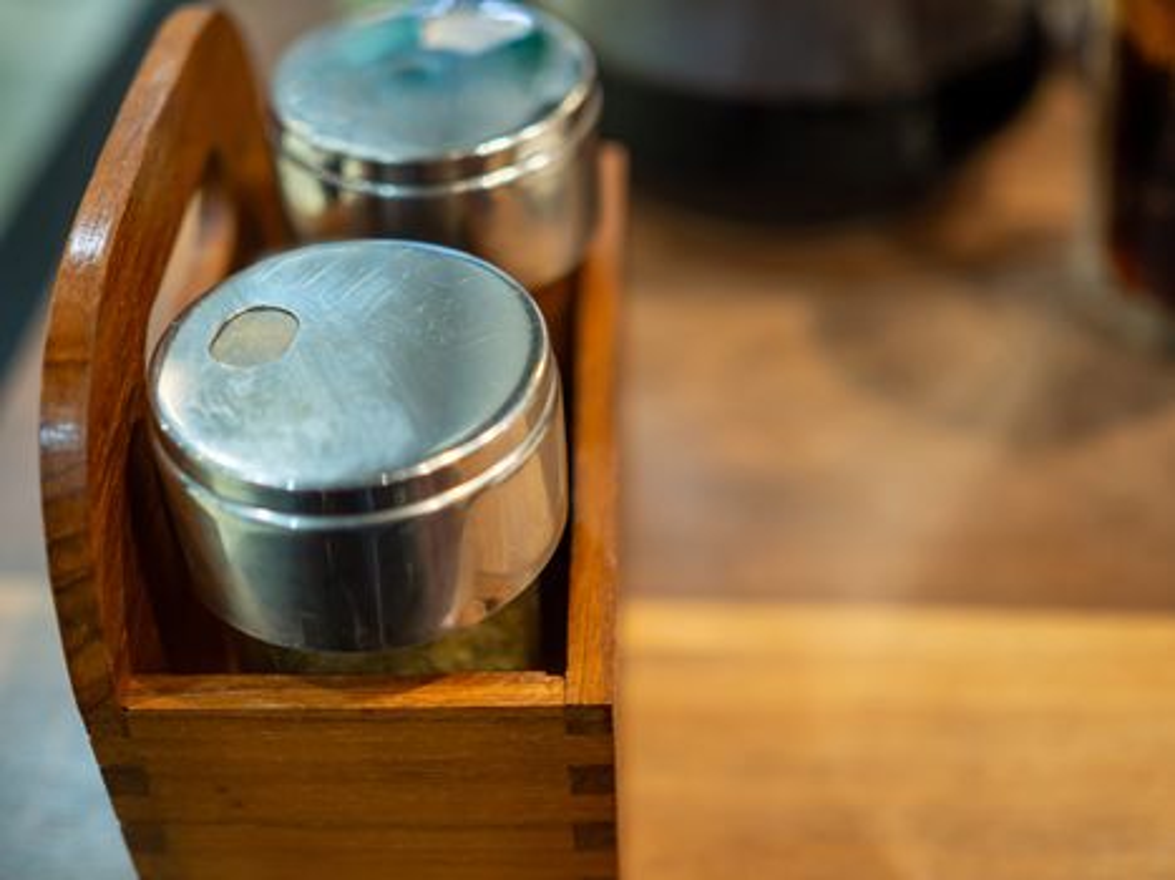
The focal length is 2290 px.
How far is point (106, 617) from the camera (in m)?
0.37
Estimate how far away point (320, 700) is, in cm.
38.2
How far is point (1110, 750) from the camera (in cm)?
50.6
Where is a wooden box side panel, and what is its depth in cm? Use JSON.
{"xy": [597, 451], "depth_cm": 43.4}
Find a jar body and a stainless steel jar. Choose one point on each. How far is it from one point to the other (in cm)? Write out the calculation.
Jar body: pixel (373, 559), depth ~ 36.3 cm
Stainless steel jar: pixel (361, 443), depth ~ 36.2 cm
Gap in the image plane ~ 1.8 cm
Depth gap = 36.3 - 36.2 = 0.1 cm
Straight-line distance = sqrt(gap in the image plane**2 + depth gap**2) = sqrt(1.8**2 + 0.1**2) = 1.8 cm
